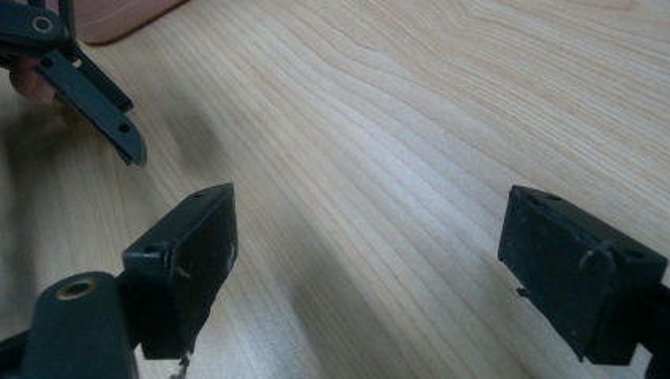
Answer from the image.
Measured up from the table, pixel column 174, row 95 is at 0 in.
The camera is 5 in above the table.
